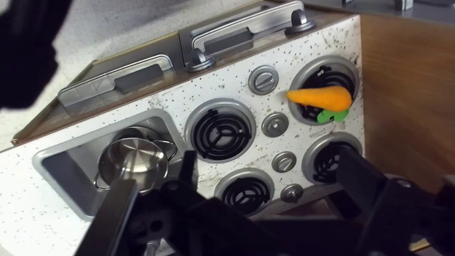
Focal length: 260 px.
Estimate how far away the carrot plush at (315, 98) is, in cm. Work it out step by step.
Physical span ≈ 10.3 cm
Endpoints: (288, 98), (351, 98)
Span in the image = 351 - 288 = 63 px
Depth = focal length · physical span / span in the image = 260 · 10.3 / 63 = 42.5 cm
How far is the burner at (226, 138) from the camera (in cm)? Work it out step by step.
Physical span ≈ 10.5 cm
Endpoints: (193, 130), (247, 143)
Span in the image = √((247 - 193)² + (143 - 130)²) = 56 px
Depth = focal length · physical span / span in the image = 260 · 10.5 / 56 = 48.8 cm
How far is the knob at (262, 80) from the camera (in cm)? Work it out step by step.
Physical span ≈ 5.3 cm
Endpoints: (248, 80), (278, 80)
Span in the image = 278 - 248 = 30 px
Depth = focal length · physical span / span in the image = 260 · 5.3 / 30 = 45.9 cm
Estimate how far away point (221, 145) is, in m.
0.49
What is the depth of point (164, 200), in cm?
10.9
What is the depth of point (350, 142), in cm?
53.4
